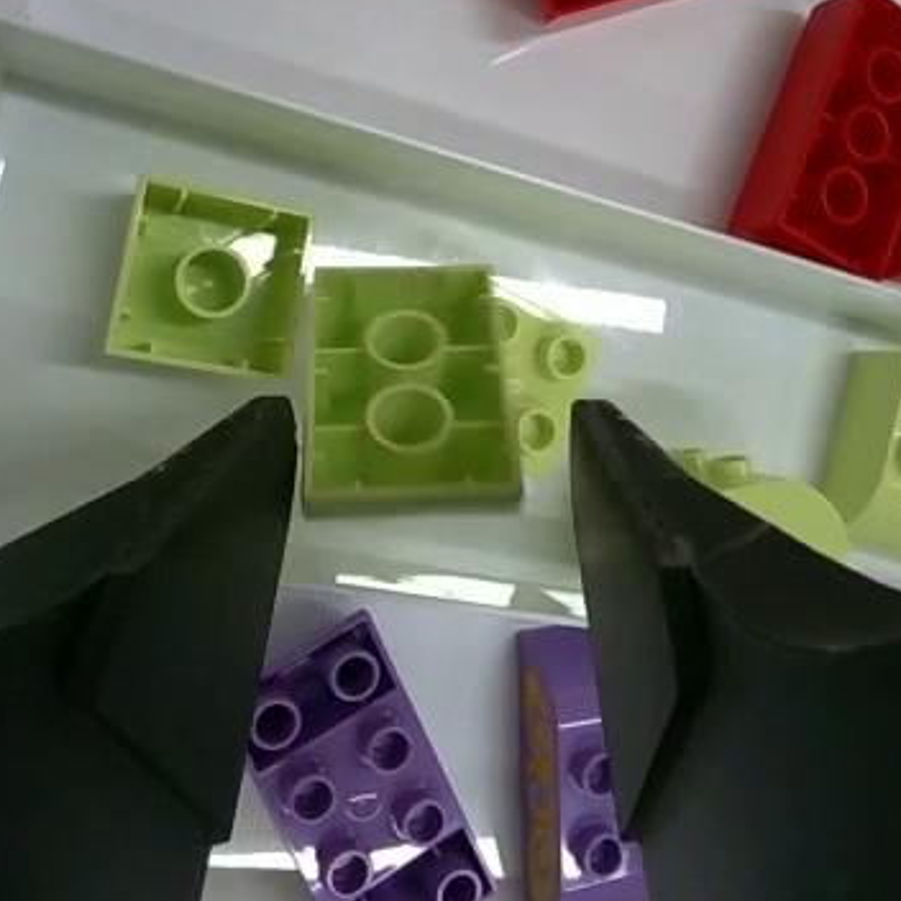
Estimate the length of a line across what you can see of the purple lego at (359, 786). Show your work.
Physical size ≈ 3.0 cm
Edge pixels: (280, 824), (430, 753)
Size in the image = √((430 − 280)² + (824 − 753)²) = 166 px
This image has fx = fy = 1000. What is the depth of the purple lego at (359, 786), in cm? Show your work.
Distance from the camera = focal length × physical size ÷ size in the image = 1000 × 3.0 ÷ 166 = 18.1 cm
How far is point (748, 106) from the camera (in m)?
0.243
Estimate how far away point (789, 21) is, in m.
0.248
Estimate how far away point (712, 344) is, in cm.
23.8
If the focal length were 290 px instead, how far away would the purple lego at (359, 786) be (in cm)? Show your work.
Distance from the camera = focal length × physical size ÷ size in the image = 290 × 3.0 ÷ 166 = 5.2 cm
